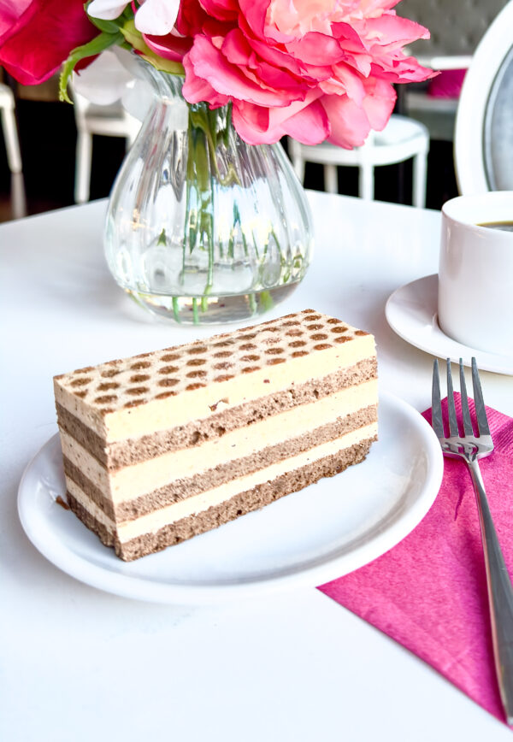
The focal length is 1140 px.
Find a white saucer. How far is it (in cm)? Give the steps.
Pixel: (264, 534)
Endpoints: (49, 558), (435, 493)
Size in the image = √((435 - 49)² + (558 - 493)²) = 391 px
Physical size ≈ 15.0 cm
Distance = focal length · physical size / size in the image = 1140 · 15.0 / 391 = 43.7 cm
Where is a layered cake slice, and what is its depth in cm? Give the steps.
Pixel: (213, 427)
Endpoints: (67, 481), (374, 368)
Size in the image = √((374 - 67)² + (481 - 368)²) = 327 px
Physical size ≈ 12.8 cm
Distance = focal length · physical size / size in the image = 1140 · 12.8 / 327 = 44.6 cm
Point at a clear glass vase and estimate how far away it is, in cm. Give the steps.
Pixel: (204, 216)
Endpoints: (143, 62), (245, 316)
Size in the image = √((245 - 143)² + (316 - 62)²) = 274 px
Physical size ≈ 14.5 cm
Distance = focal length · physical size / size in the image = 1140 · 14.5 / 274 = 60.3 cm
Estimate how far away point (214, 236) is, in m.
0.600
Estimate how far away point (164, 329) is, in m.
0.643
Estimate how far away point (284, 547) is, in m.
0.434
